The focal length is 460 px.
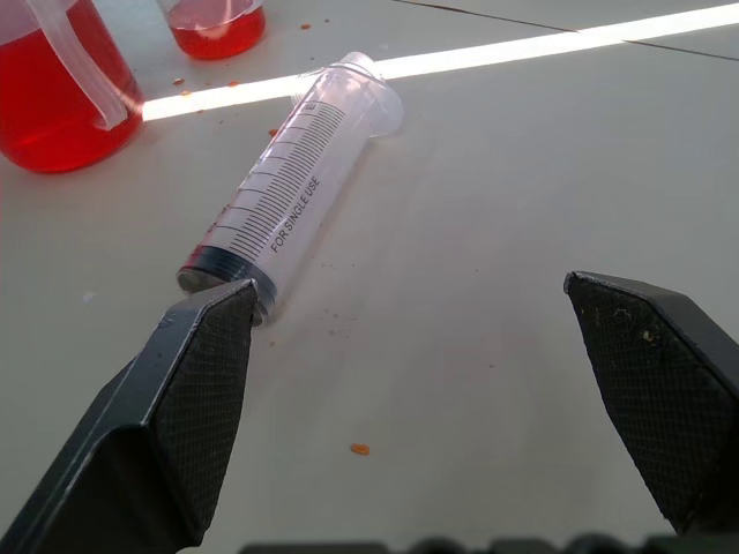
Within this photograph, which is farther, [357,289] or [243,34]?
[243,34]

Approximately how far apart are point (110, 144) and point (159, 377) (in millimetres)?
238

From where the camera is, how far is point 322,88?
0.207m

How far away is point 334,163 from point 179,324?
13.5 centimetres

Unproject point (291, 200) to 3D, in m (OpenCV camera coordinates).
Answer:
(-0.028, -0.030, 0.176)

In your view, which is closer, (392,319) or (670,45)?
(392,319)

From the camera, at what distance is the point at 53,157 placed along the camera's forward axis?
0.238m

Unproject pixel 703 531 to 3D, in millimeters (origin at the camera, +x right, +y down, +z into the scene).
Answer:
(48, 36, 63)

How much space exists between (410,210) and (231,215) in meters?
0.077

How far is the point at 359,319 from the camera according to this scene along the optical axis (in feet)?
0.547

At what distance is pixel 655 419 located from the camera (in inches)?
2.82

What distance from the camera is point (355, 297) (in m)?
0.174

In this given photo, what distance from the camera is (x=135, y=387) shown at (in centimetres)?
6.1

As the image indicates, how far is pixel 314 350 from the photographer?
0.160m

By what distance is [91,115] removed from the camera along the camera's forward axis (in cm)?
23.7

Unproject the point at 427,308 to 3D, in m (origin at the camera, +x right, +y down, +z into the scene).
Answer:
(0.023, 0.011, 0.164)

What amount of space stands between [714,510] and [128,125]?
29.3 centimetres

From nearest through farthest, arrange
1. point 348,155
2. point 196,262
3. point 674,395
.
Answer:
point 674,395 → point 196,262 → point 348,155

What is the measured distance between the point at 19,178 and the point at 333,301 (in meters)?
0.220

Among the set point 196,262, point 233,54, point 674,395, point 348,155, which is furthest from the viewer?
point 233,54

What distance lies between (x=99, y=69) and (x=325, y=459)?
0.757ft

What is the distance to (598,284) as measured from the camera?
0.294 ft
